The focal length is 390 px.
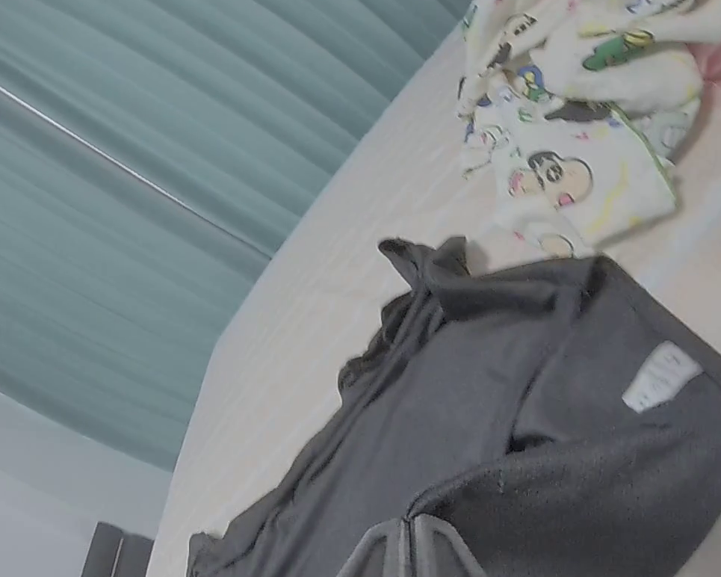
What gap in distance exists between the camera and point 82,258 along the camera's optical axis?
1549 millimetres

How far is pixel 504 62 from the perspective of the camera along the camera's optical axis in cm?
27.0

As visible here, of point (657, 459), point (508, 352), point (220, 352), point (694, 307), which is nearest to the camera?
point (657, 459)

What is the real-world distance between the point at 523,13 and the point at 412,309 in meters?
0.244

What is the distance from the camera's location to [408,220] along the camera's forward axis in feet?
1.477

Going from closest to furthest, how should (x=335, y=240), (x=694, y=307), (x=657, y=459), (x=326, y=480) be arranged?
(x=657, y=459)
(x=694, y=307)
(x=326, y=480)
(x=335, y=240)

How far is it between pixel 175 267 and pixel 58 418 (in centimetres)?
134.1

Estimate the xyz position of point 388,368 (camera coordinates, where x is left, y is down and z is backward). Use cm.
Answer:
(-2.0, 6.0, -28.3)

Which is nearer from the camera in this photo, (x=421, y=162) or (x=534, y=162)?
(x=534, y=162)

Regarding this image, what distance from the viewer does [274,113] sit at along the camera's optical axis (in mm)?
1384

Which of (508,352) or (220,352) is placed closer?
(508,352)

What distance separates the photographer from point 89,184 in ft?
4.627

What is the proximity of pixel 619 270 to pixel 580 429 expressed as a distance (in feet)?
0.274

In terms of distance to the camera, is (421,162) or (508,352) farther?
(421,162)

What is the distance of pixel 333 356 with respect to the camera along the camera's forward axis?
42.3 centimetres

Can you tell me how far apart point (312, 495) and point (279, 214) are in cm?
139.5

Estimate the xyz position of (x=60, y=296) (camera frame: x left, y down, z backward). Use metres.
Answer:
(1.438, 0.010, -1.616)

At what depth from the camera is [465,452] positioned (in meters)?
0.179

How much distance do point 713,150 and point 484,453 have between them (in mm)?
204

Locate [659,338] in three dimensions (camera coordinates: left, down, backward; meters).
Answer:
(-0.125, 0.019, -0.133)

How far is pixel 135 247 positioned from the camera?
1562 millimetres

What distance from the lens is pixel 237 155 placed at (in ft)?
4.717

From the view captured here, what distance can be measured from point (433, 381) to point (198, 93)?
58.12 inches
